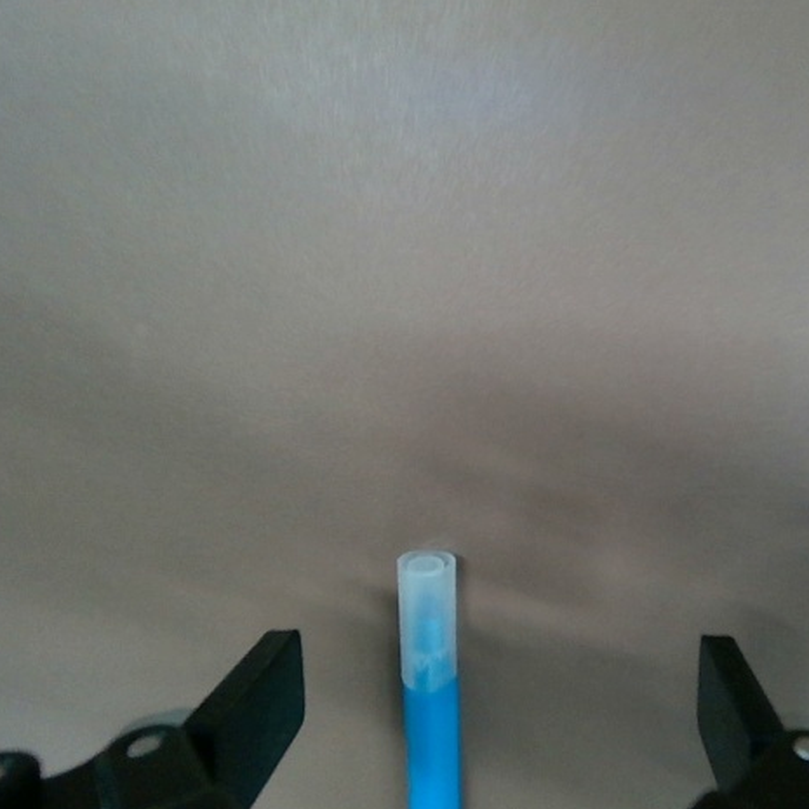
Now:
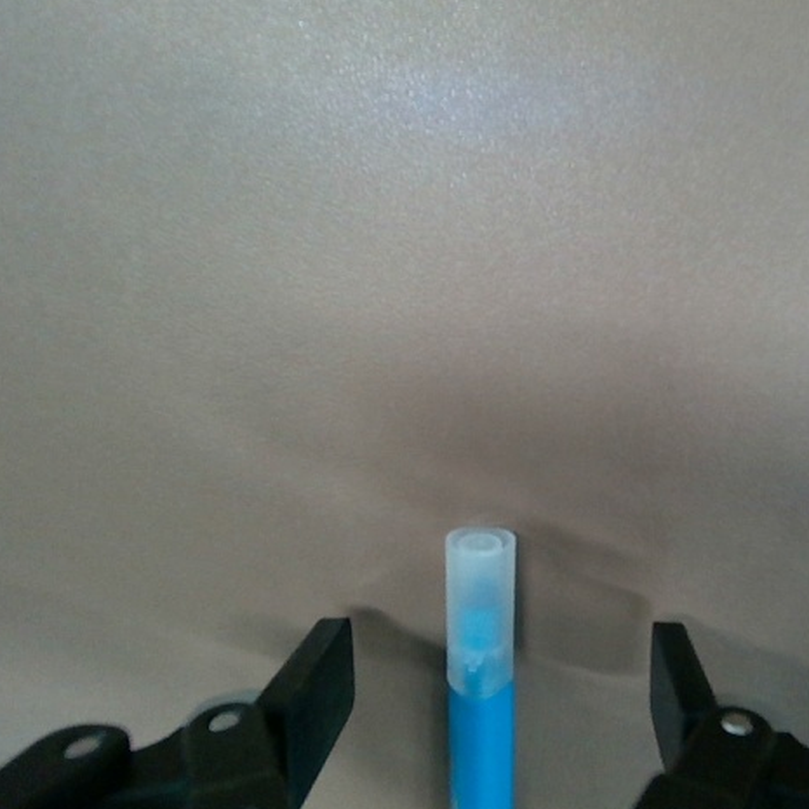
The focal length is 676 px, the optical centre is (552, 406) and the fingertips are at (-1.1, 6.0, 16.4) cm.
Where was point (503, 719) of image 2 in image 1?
[449, 708]
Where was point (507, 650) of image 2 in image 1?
[450, 651]
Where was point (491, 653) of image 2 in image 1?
[436, 655]
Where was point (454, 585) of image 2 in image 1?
[405, 599]
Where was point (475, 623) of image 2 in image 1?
[422, 631]
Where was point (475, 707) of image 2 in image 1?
[424, 699]
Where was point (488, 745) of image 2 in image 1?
[435, 730]
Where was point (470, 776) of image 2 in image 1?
[421, 756]
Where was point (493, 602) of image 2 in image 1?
[437, 612]
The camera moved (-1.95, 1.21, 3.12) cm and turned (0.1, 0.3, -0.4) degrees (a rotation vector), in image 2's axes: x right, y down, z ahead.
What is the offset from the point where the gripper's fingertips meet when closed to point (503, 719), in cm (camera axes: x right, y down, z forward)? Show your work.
Same point in image 1: (449, 708)
Lens distortion: small
With the camera's turn undone = (449, 708) rotated by (-0.1, -0.3, 0.4) degrees = (443, 709)
Shift in x = 443 - 503 = -60 px
Pixels from centre = 443 - 552 = -109 px
Depth = (focal length * move right - pixels from centre * move ahead) / shift = (676 * (-1.95) - (-109) * 3.12) / (-60) = (-1318.2 - (-340.08)) / (-60) = -978.12 / (-60) = 16.3 cm
Right of the camera = (x - centre x) * depth / focal length = (503 - 552) * 16.3 / 676 = -1.2 cm
Down from the camera = (y - centre y) * depth / focal length = (719 - 406) * 16.3 / 676 = 7.5 cm
From the fingertips = (right, down, depth) - fingertips = (-1.2, 7.5, 16.3) - (-1.1, 6.0, 16.4) = (-0.1, 1.5, -0.1) cm
Would closing now pinch that exact spot? maybe
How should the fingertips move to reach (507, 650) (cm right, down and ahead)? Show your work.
Same point in image 1: (450, 651)
Lens distortion: small
With the camera's turn undone = (450, 651) rotated by (-0.1, -0.3, 0.4) degrees = (445, 652)
Shift in x = 445 - 507 = -62 px
Pixels from centre = 445 - 552 = -107 px
Depth = (focal length * move right - pixels from centre * move ahead) / shift = (676 * (-1.95) - (-107) * 3.12) / (-62) = (-1318.2 - (-333.84)) / (-62) = -984.36 / (-62) = 15.9 cm
Right of the camera = (x - centre x) * depth / focal length = (507 - 552) * 15.9 / 676 = -1.1 cm
Down from the camera = (y - centre y) * depth / focal length = (650 - 406) * 15.9 / 676 = 5.7 cm
From the fingertips = (right, down, depth) - fingertips = (-1.1, 5.7, 15.9) - (-1.1, 6.0, 16.4) = (0.0, -0.3, -0.5) cm
Would closing now pinch that exact spot? yes
